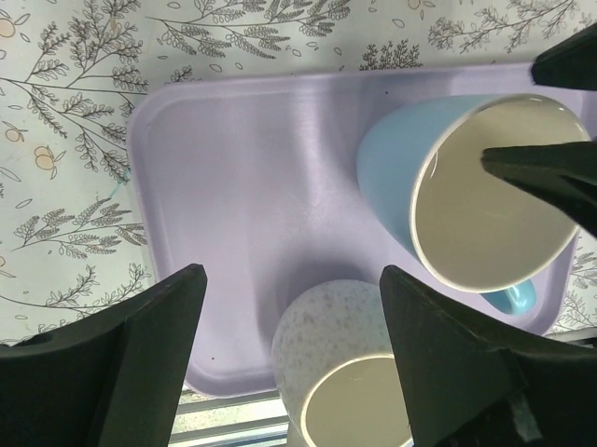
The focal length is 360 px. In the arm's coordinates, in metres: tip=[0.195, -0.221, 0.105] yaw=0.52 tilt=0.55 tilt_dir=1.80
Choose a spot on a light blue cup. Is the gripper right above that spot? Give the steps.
Light blue cup: at (478, 232)
Going straight down, the gripper lands at: (268, 207)
Gap right in the image: about 0.096 m
Gap up in the image: about 0.006 m (as if seen from straight overhead; perspective puts the point's pixel below the landing spot)
Image right, in the arm's axes = (cos(yaw), sin(yaw)) = (cos(0.52), sin(0.52)) = (0.868, 0.497)
Image up, in the arm's axes = (-sin(yaw), cos(yaw)) = (-0.497, 0.868)
Move = gap right * image right + gap up * image up = 0.096 * (0.868, 0.497) + 0.006 * (-0.497, 0.868) = (0.080, 0.053) m
Target = tip + move = (0.195, -0.221) + (0.080, 0.053) = (0.275, -0.168) m
Length of the move = sqrt(0.080^2 + 0.053^2) = 0.096 m
Lined up (within 0.02 m)? 0.096 >= 0.02, so no
